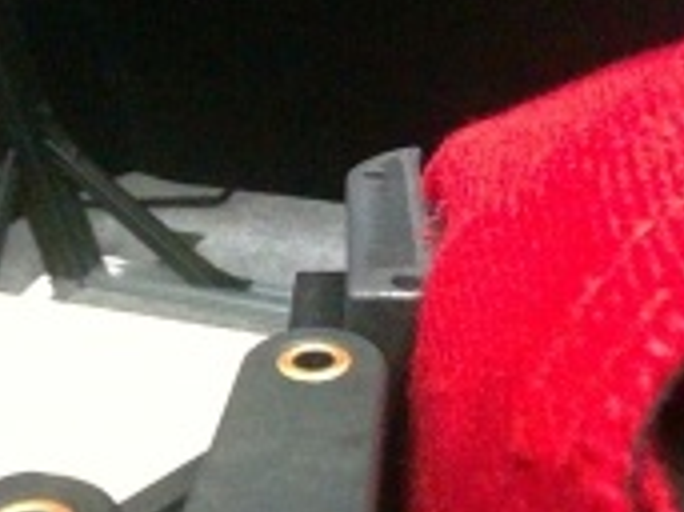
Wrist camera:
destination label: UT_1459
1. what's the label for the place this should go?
it should go to UT_1459.
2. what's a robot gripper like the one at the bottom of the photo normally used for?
it's used for grabbing and holding things.
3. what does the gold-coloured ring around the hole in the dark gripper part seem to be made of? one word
metal
4. Where along the depth axis is the spot at pixel [230, 290], counting from the camera, in cm? Roughly is fine.
161 centimeters
5. Has the red fabric @ [622, 298] got more than 5 centimeters of space between it and the camera?
Yep
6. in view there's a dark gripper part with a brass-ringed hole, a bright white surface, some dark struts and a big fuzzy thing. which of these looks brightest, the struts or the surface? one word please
surface
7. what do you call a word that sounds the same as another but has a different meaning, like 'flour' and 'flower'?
a homophone
